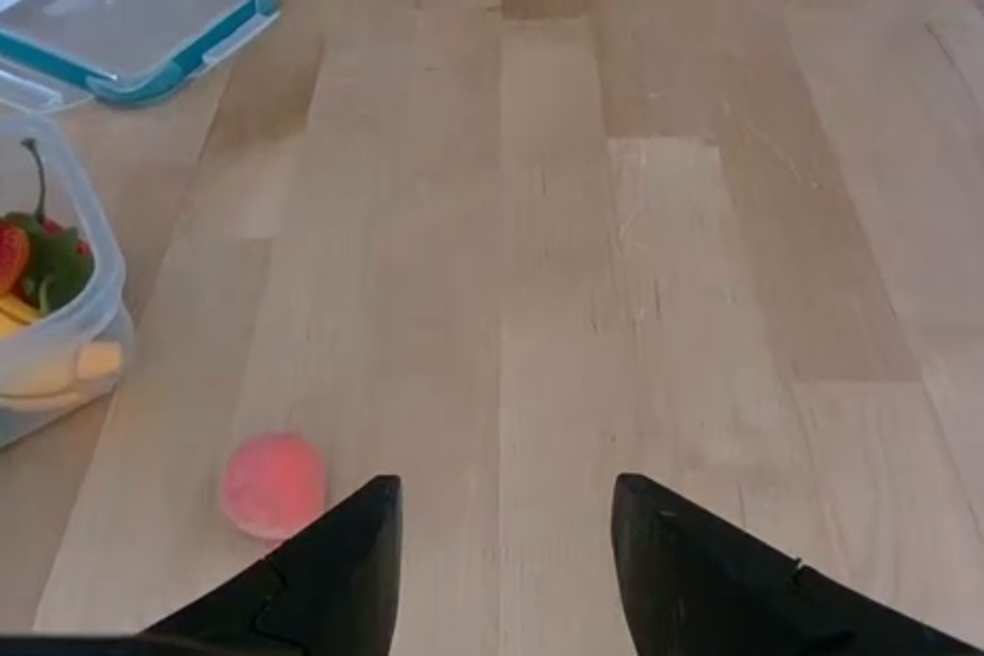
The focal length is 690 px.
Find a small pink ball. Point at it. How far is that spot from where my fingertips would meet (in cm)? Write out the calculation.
Where the fingertips would meet: at (513, 511), depth ≈ 11.0 cm
Small pink ball: at (275, 469), depth ≈ 20.4 cm
Forward = object depth - fingertip depth = 20.4 - 11.0 = 9.4 cm
Right of the fingertips ≈ -6.1 cm
Down from the fingertips ≈ 0.4 cm
Straight-line distance = sqrt(forward^2 + right^2 + down^2) = sqrt(9.4^2 + (-6.1)^2 + 0.4^2) = 11.2 cm
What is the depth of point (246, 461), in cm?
20.7
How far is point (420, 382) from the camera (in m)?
0.244
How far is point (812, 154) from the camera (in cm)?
29.4
